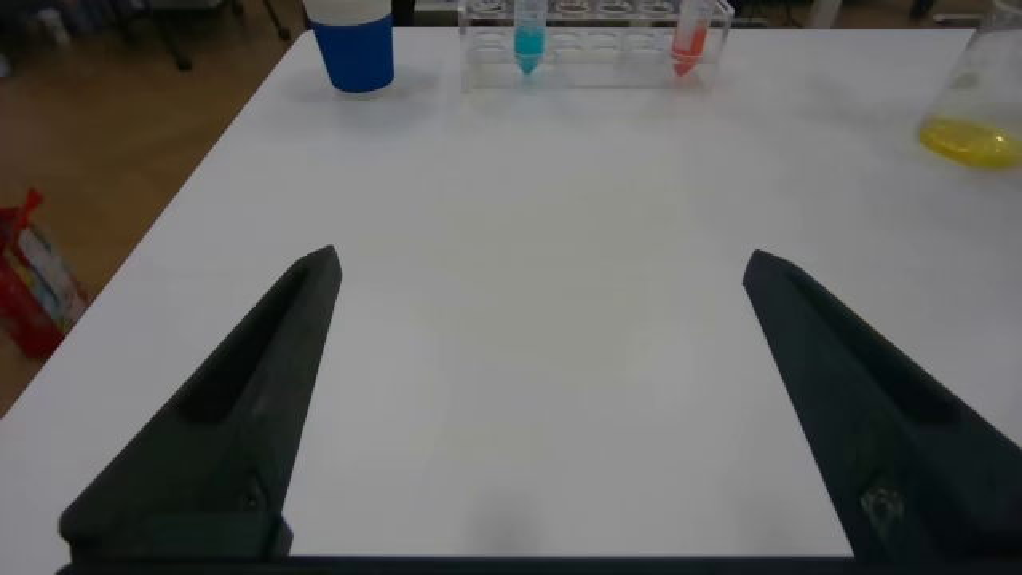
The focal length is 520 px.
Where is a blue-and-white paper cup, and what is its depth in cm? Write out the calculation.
Position in the image: (353, 24)
Endpoints: (318, 46), (392, 46)
Apparent span = 392 - 318 = 74 px
Actual span ≈ 6.3 cm
Depth = focal length * actual span / apparent span = 520 * 6.3 / 74 = 44.3 cm
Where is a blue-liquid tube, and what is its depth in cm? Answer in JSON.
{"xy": [534, 24], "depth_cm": 44.8}
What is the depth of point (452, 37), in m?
0.576
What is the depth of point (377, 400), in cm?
25.7
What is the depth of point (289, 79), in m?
0.502
